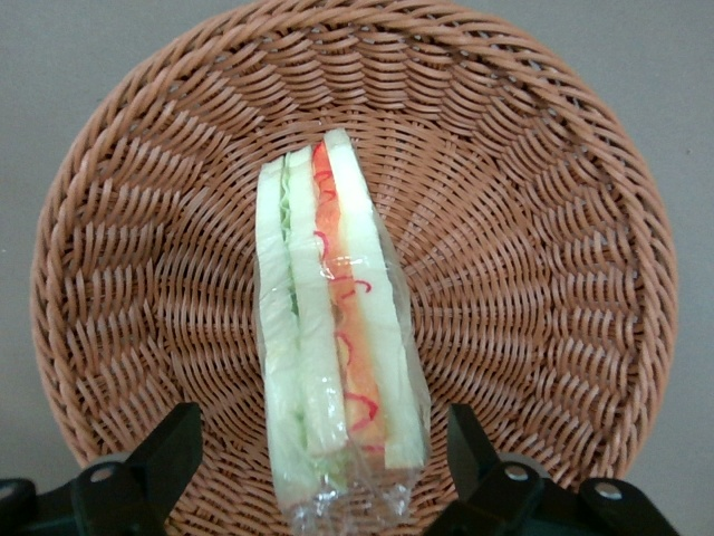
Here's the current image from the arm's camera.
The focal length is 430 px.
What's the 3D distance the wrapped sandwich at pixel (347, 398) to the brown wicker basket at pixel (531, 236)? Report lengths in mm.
149 mm
